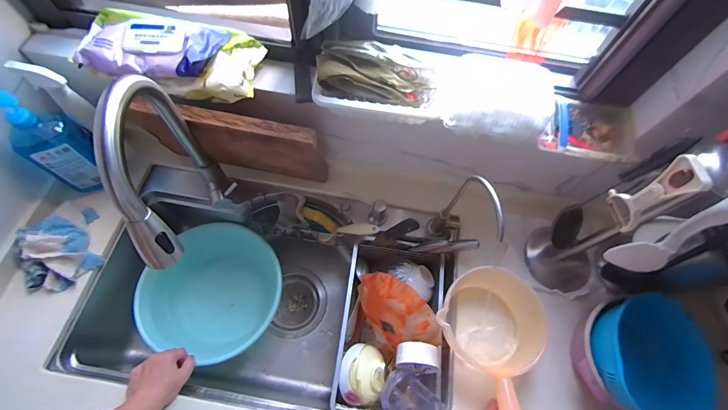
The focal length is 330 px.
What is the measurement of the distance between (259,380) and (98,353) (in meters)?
0.355

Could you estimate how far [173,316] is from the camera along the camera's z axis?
82.7cm

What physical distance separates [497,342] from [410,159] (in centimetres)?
44.0

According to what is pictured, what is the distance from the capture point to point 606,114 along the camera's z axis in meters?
0.613

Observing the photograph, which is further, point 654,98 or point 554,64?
point 554,64

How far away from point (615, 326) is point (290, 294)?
2.429ft

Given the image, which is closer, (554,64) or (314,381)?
(554,64)

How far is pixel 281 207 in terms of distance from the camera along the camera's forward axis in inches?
32.15

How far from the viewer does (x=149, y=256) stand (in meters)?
0.464

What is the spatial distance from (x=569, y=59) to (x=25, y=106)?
3.294 ft

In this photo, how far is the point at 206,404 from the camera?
2.013ft

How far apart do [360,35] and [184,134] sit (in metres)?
0.372

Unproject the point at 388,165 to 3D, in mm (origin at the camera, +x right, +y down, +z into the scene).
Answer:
(59, -98, 819)

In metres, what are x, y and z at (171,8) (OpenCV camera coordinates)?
(-0.412, -0.421, 0.709)

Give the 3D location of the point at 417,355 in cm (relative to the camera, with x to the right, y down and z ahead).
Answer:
(10.5, 29.5, 65.8)

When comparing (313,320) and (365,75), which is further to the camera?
(313,320)

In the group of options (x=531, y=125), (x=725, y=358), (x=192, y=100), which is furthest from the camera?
(x=725, y=358)

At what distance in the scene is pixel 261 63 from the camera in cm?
61.1

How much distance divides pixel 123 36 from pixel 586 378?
985mm

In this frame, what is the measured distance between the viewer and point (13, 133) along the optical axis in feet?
2.024

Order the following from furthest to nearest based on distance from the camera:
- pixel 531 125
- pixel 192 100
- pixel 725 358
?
pixel 725 358 → pixel 192 100 → pixel 531 125

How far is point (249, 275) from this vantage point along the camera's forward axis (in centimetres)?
90.5

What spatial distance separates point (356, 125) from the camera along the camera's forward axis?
0.739m
